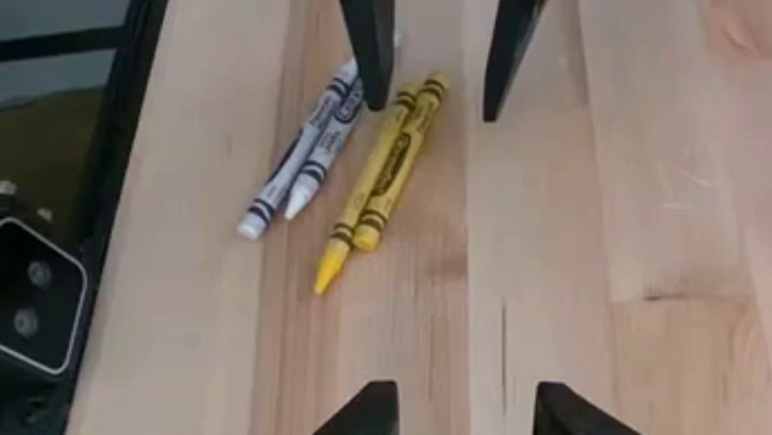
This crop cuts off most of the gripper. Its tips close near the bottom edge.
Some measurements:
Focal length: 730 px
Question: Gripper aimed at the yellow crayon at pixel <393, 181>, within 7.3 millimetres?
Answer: No

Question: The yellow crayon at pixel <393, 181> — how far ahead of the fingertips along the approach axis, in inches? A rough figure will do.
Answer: Approx. 6 inches.

